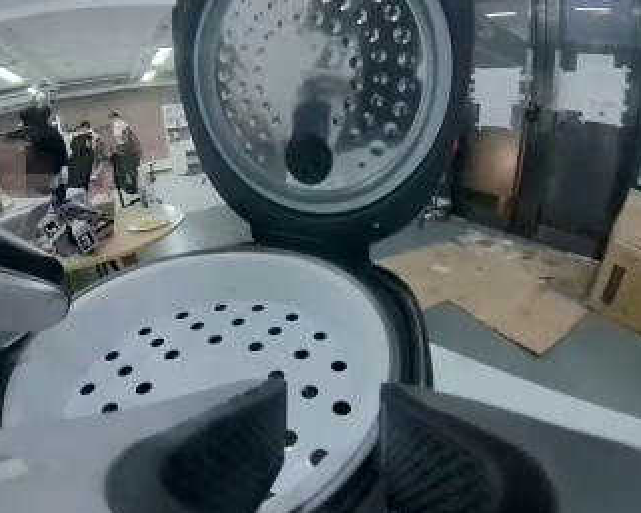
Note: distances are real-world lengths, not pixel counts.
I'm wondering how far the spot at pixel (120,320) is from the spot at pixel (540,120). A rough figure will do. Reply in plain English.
My estimate is 2.9 metres.

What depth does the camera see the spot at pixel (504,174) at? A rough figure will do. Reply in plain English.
Depth: 2.4 metres.

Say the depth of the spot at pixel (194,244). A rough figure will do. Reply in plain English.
Approximately 2.7 metres.

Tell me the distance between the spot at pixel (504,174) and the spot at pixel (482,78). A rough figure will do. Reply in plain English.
Approximately 0.9 metres.

